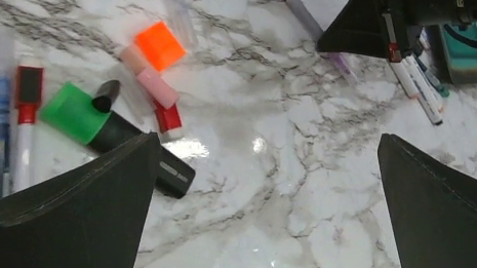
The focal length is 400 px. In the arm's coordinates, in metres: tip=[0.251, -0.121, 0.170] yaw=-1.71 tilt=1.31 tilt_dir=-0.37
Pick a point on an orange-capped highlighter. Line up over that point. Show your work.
Orange-capped highlighter: pixel (156, 41)
Going straight down, the gripper lands at: (124, 184)
Offset right in the picture ~ 0.005 m
Offset up in the picture ~ 0.100 m
Picture right, in the arm's axes = (cos(yaw), sin(yaw)) = (cos(-1.71), sin(-1.71)) = (-0.139, -0.990)
Picture up, in the arm's axes = (-sin(yaw), cos(yaw)) = (0.990, -0.139)
Move = offset right * picture right + offset up * picture up = 0.005 * (-0.139, -0.990) + 0.100 * (0.990, -0.139) = (0.098, -0.019) m
New position = tip + move = (0.251, -0.121) + (0.098, -0.019) = (0.349, -0.140) m
Length of the move = sqrt(0.098**2 + (-0.019)**2) = 0.100 m
Lined up before the move (within 0.02 m)? 0.100 >= 0.02, so no
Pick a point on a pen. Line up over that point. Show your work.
Pen: pixel (31, 71)
Going straight down, the gripper lands at: (124, 184)
Offset right in the picture ~ -0.067 m
Offset up in the picture ~ 0.058 m
Picture right, in the arm's axes = (cos(yaw), sin(yaw)) = (cos(-1.71), sin(-1.71)) = (-0.139, -0.990)
Picture up, in the arm's axes = (-sin(yaw), cos(yaw)) = (0.990, -0.139)
Move = offset right * picture right + offset up * picture up = -0.067 * (-0.139, -0.990) + 0.058 * (0.990, -0.139) = (0.067, 0.058) m
New position = tip + move = (0.251, -0.121) + (0.067, 0.058) = (0.318, -0.063) m
Length of the move = sqrt(0.067**2 + 0.058**2) = 0.089 m
Lined up before the move (within 0.02 m)? 0.089 >= 0.02, so no
